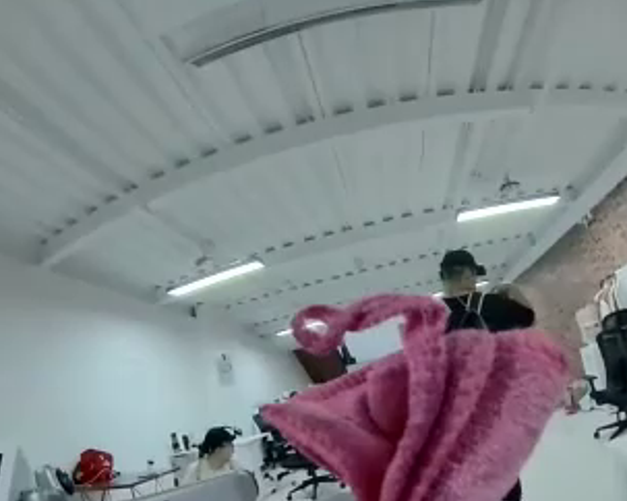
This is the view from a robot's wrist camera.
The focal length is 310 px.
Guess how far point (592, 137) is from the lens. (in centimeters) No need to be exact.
Close to 238 centimeters.
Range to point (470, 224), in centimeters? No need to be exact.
Maybe 409 centimeters.
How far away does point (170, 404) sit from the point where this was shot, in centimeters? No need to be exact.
Roughly 372 centimeters from the viewpoint.
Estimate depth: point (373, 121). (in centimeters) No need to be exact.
It's roughly 223 centimeters from the lens.
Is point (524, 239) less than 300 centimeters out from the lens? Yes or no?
No
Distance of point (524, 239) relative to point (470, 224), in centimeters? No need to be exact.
Roughly 153 centimeters.
